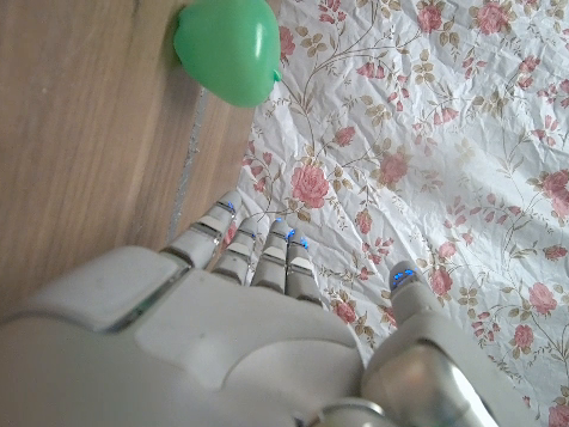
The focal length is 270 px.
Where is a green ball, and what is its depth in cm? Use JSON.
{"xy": [227, 31], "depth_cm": 17.3}
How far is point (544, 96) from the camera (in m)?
0.537
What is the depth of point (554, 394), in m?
0.578
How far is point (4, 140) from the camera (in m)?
0.097
